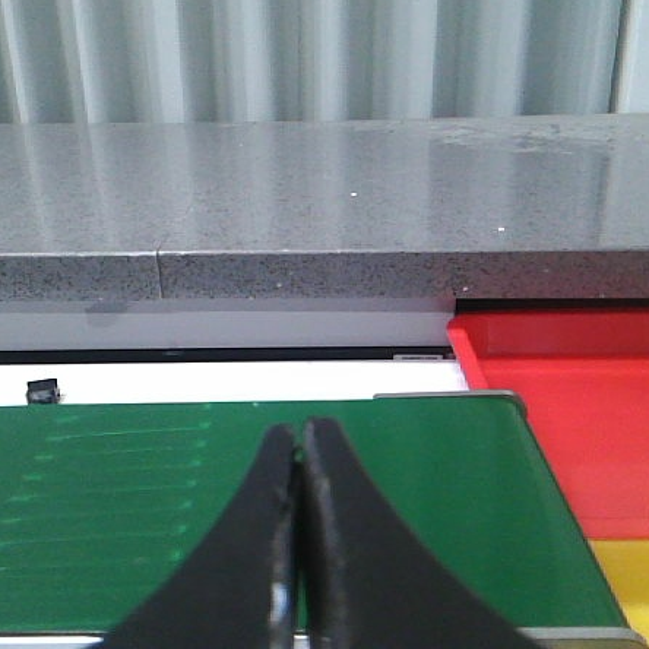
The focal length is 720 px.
Compared with the fingertips, the red tray at (648, 401) sits off to the side by 9.1 inches to the right.
To grasp the green conveyor belt at (12, 521), the jaws have to slide left.
The up/down move of the end effector in its own frame that lines it up with the green conveyor belt at (12, 521) is 5.0 inches down.
The along-axis distance from the fingertips to the green conveyor belt at (12, 521) works out to 5.8 inches.
The approach-axis offset between the TCP and the red tray at (648, 401) is 13.2 inches.
